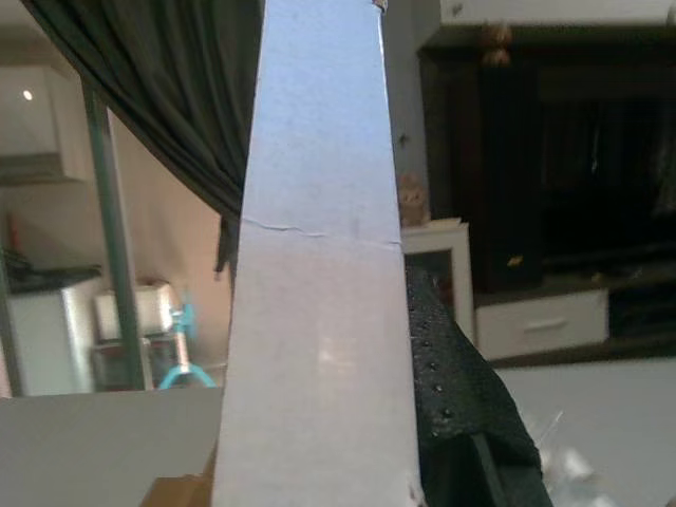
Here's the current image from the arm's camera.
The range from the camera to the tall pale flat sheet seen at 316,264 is 6 centimeters.
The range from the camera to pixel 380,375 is 6 centimeters.
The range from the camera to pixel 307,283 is 6 centimeters.
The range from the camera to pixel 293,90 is 7 centimeters.
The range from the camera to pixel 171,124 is 133 centimeters.
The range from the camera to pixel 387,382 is 6 centimeters.
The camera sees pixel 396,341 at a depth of 6 centimeters.
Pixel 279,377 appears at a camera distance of 6 centimeters.
